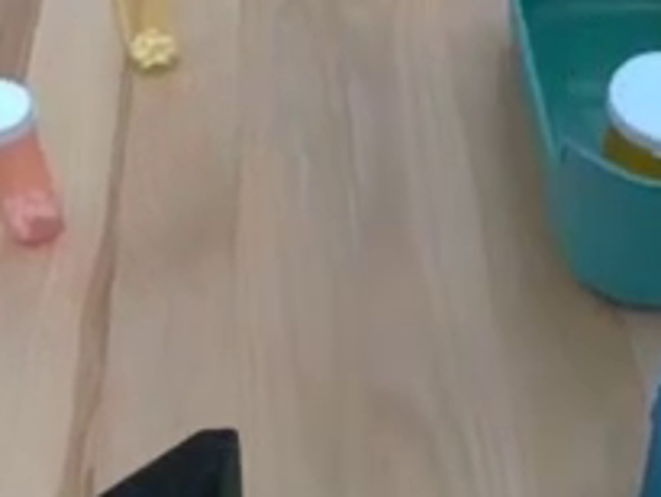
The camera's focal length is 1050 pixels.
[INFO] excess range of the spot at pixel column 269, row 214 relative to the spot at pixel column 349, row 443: 0.07m
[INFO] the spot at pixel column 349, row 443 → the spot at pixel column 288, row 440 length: 0.02m
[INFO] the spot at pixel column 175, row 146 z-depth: 0.44m
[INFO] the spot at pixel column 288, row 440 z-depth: 0.35m
